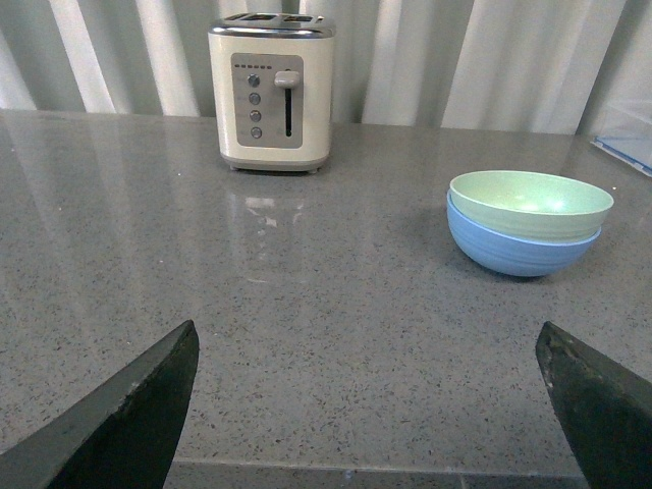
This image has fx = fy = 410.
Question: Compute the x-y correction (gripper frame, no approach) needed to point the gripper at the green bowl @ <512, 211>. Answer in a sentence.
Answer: The in-plane displacement from the gripper axis to the green bowl @ <512, 211> amounts to 14.0 cm right and 6.5 cm down.

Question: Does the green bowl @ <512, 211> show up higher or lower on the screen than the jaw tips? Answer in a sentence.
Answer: In the picture, the green bowl @ <512, 211> appears higher than the jaw tips.

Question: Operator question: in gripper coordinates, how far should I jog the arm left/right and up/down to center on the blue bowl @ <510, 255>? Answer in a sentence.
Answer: Aligning the claw with the blue bowl @ <510, 255> in the tool frame takes 14.8 cm right and 10.5 cm down.

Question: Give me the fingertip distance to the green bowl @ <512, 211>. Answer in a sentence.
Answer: From the fingertips, the distance to the green bowl @ <512, 211> comes to 26.6 cm.

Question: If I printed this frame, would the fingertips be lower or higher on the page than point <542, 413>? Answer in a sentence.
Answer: The fingertips are higher in the frame.

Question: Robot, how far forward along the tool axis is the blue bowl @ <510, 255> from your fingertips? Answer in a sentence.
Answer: In the gripper's forward direction, the gap from the tips to the blue bowl @ <510, 255> measures 21.7 cm.

